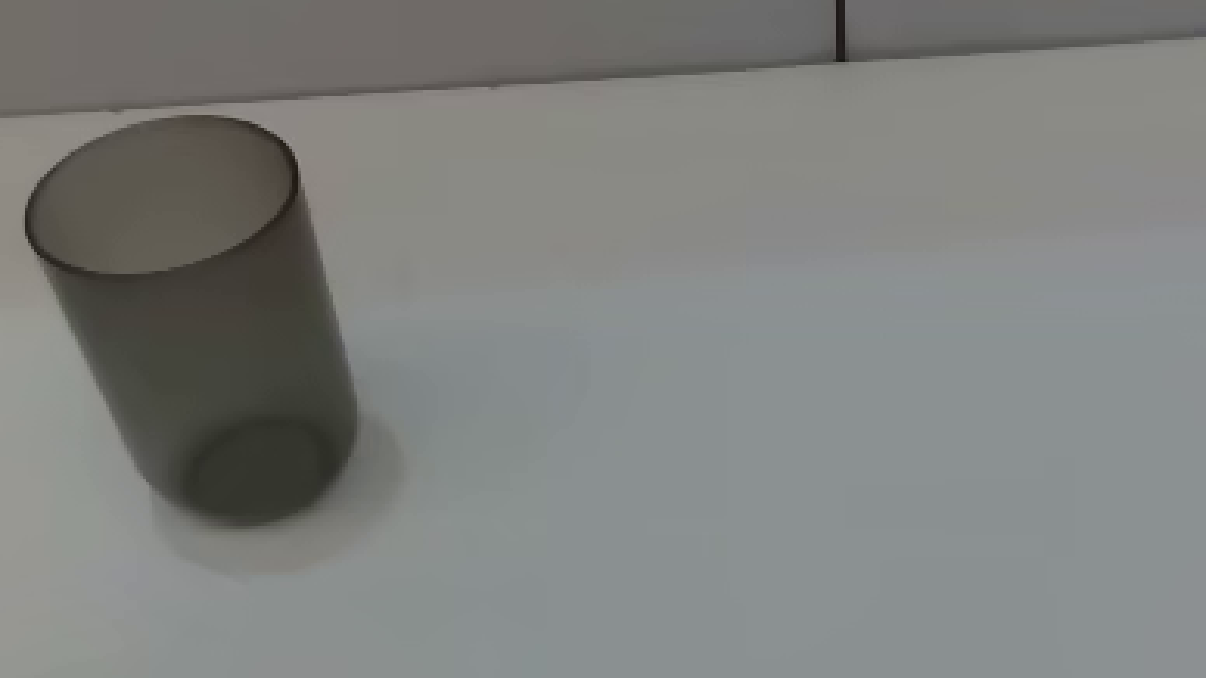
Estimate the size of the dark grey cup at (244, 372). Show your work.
Actual span ≈ 10.7 cm
Opposite edges: (128, 128), (307, 504)
Span in pixels = √((307 - 128)² + (504 - 128)²) = 416 px
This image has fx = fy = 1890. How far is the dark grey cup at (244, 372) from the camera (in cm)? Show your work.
Depth = focal length · actual span / span in pixels = 1890 · 10.7 / 416 = 48.6 cm
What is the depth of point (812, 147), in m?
0.622
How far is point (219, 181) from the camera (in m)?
0.497
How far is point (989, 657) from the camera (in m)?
0.473
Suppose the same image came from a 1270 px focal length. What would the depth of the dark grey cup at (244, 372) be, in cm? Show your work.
Depth = focal length · actual span / span in pixels = 1270 · 10.7 / 416 = 32.7 cm
